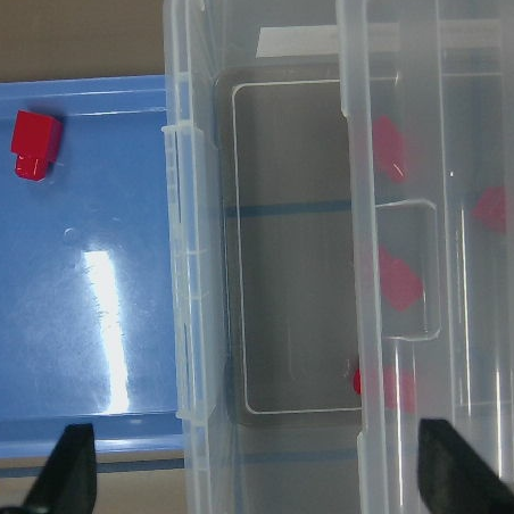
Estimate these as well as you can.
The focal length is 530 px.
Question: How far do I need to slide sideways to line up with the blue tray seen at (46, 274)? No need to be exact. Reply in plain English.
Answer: The lateral move that lines the hand up with the blue tray seen at (46, 274) is 171 millimeters left.

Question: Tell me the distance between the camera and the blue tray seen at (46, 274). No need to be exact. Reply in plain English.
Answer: The blue tray seen at (46, 274) has a depth from the camera of 496 millimeters.

